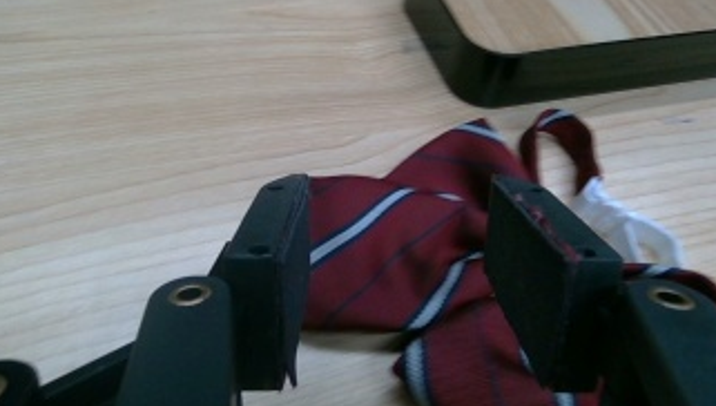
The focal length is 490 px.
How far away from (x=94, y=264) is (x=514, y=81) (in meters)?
0.18

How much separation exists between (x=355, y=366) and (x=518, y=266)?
0.08 m

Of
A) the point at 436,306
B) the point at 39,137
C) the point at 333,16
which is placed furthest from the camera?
the point at 333,16

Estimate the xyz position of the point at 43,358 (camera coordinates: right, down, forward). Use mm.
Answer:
(-92, 45, 141)

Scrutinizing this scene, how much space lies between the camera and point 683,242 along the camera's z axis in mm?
187

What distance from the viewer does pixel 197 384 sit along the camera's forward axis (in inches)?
2.08

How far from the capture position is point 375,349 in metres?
0.15

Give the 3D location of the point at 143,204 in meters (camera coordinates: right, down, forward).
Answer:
(-0.078, 0.000, 0.175)

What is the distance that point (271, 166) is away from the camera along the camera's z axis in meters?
0.19

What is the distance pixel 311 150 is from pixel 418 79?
2.68 inches

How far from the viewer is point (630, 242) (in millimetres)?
173

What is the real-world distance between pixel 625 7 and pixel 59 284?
0.976 feet

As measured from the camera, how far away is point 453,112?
216mm

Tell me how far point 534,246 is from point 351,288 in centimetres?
8.1

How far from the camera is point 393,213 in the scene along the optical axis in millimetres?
169

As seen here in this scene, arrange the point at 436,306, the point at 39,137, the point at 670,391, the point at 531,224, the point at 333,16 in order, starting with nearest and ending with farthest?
the point at 670,391 → the point at 531,224 → the point at 436,306 → the point at 39,137 → the point at 333,16

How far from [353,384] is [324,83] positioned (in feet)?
0.43

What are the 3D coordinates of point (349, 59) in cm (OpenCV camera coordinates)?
(-0.4, -6.9, 23.1)

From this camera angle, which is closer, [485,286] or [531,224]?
[531,224]

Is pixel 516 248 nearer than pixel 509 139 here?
Yes

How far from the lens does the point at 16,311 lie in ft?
0.49

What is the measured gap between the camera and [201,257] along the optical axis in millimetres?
165

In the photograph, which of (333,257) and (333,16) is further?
(333,16)
